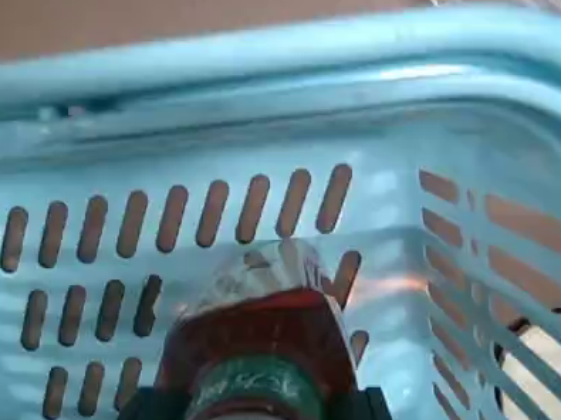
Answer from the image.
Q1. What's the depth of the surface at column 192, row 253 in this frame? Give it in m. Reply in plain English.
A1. In this image, the depth of the surface at column 192, row 253 is roughly 0.300 metres.

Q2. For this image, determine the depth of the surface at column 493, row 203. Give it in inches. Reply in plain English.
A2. Seen from the camera, the surface at column 493, row 203 lies at a depth of 7.4 inches.

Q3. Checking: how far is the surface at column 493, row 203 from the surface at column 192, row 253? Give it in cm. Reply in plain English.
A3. The actual distance between the surface at column 493, row 203 and the surface at column 192, row 253 is close to 16.7 centimetres.

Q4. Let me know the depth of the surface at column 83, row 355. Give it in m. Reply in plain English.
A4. The surface at column 83, row 355 lies at roughly 0.312 metres from the camera.

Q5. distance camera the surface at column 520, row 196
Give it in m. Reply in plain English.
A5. The range from the camera to the surface at column 520, row 196 is 0.165 metres.

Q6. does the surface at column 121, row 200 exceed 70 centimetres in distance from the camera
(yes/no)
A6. no

